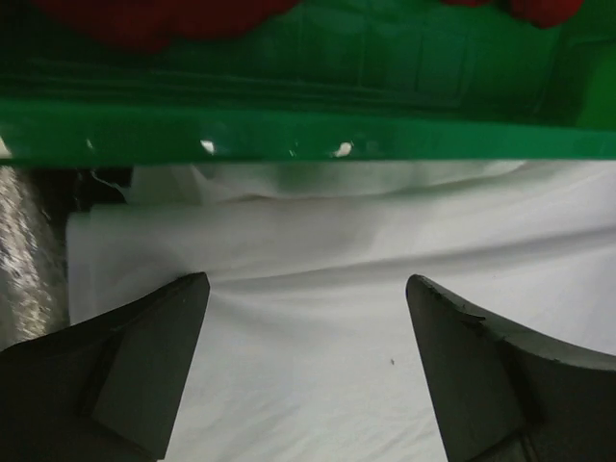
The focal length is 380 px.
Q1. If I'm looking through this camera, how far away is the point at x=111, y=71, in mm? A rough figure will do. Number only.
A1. 115

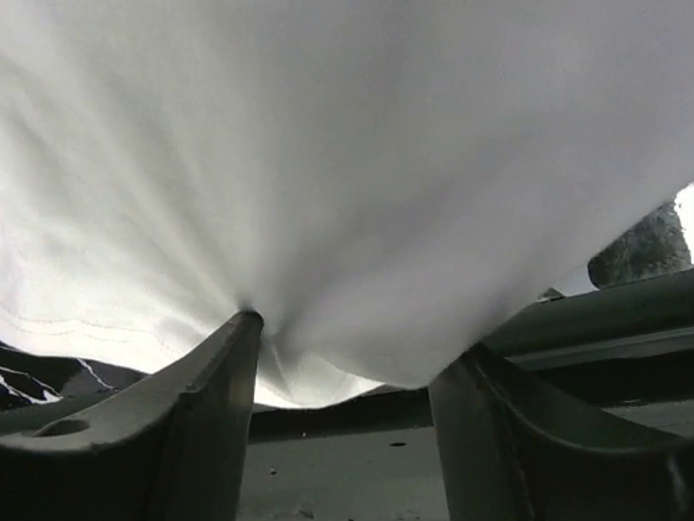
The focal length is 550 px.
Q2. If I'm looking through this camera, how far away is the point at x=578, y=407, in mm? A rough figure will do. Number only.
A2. 85

